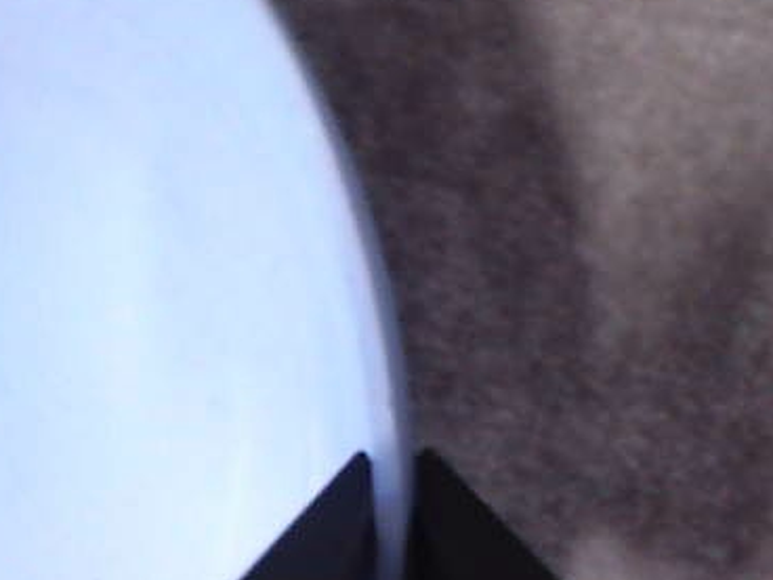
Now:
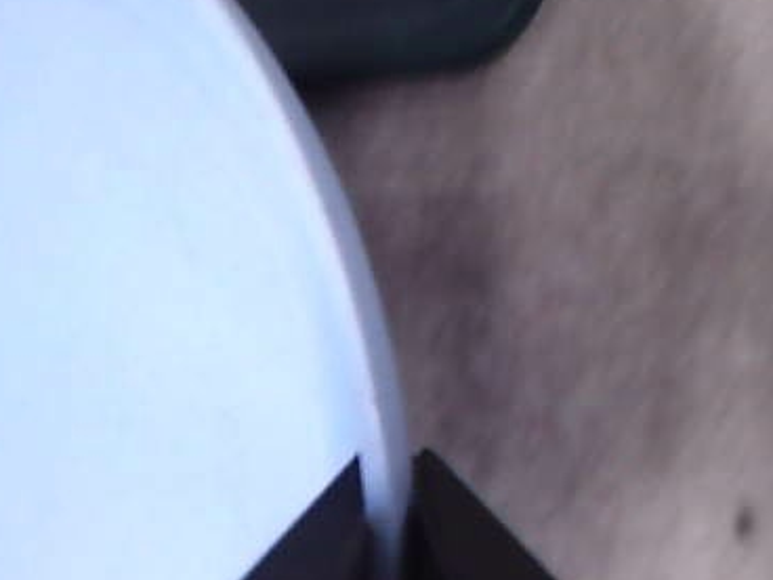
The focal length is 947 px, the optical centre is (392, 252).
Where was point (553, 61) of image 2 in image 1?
out of view
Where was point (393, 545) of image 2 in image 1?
on the gripper
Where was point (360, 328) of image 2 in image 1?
moved
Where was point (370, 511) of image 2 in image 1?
on the gripper
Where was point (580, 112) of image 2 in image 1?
out of view
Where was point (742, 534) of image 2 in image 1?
out of view
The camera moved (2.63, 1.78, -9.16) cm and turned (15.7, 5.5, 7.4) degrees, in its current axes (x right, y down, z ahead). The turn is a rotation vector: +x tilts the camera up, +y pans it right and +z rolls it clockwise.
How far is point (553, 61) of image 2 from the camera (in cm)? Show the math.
In image 1: out of view, so can't triangulate
Depth ~ 19.5 cm
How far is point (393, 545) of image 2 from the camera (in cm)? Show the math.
In image 1: it moves with the camera, so can't triangulate
Depth ~ 10.2 cm
